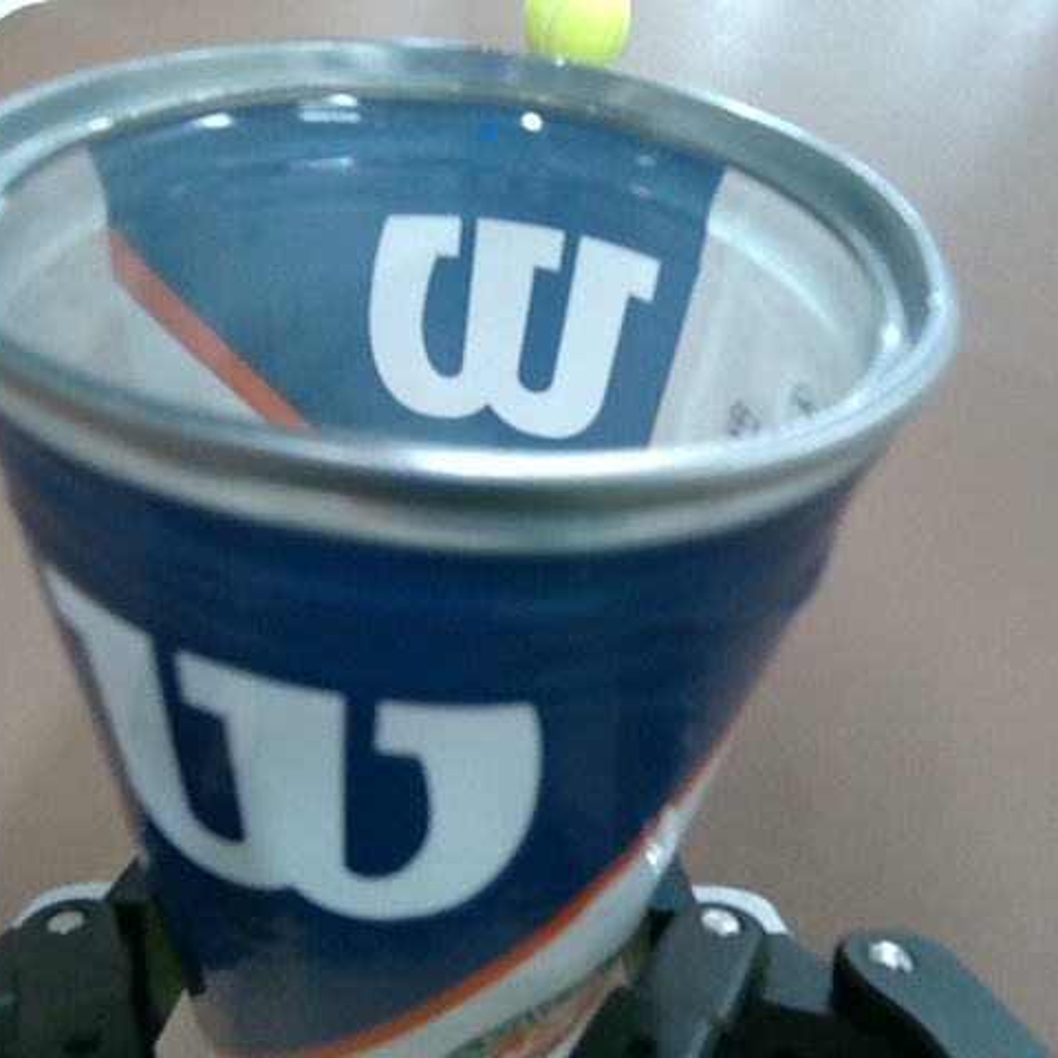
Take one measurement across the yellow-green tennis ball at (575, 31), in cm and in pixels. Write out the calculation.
Physical span ~ 5.6 cm
Endpoints: (527, 31), (627, 31)
Span in pixels = 627 - 527 = 100 px
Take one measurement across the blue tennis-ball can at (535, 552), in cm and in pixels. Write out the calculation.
Physical span ~ 13.7 cm
Endpoints: (339, 43), (659, 874)
Span in pixels = sqrt((659 - 339)**2 + (874 - 43)**2) = 890 px
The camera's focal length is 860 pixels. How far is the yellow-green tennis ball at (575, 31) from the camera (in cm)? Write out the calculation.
Depth = focal length * physical span / span in pixels = 860 * 5.6 / 100 = 48.2 cm
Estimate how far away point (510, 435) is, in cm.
16.6
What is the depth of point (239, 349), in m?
0.15
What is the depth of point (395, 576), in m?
0.08
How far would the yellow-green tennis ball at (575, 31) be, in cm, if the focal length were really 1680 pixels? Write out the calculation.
Depth = focal length * physical span / span in pixels = 1680 * 5.6 / 100 = 94.1 cm
